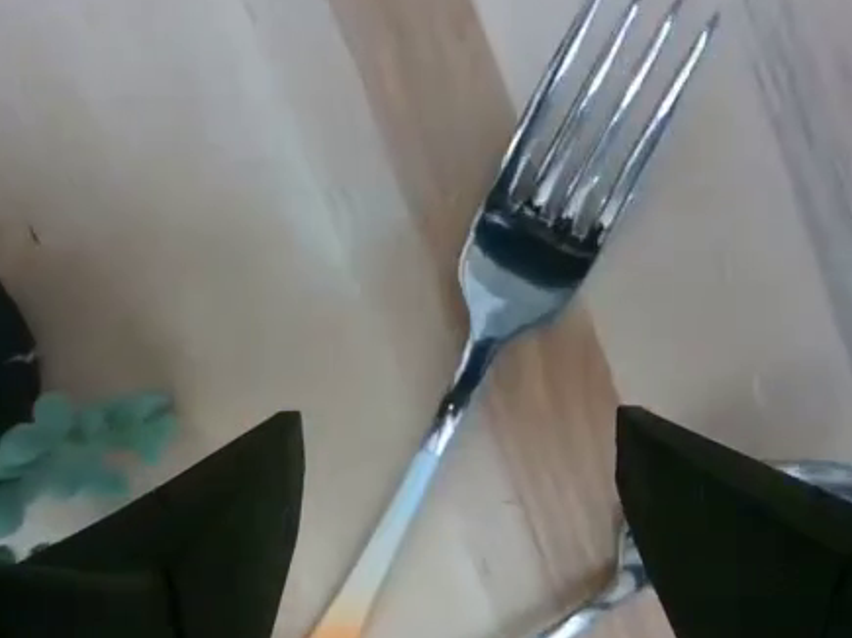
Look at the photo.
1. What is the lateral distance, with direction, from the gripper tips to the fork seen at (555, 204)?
0.9 in right
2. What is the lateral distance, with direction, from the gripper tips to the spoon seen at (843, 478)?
3.2 in right
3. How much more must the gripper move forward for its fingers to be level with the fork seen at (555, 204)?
1.3 in
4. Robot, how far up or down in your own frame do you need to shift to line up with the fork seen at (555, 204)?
1.4 in up
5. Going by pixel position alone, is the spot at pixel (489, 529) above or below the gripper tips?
below
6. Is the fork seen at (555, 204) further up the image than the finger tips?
yes
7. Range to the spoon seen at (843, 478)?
5.0 in
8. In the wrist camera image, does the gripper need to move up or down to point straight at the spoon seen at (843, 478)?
down
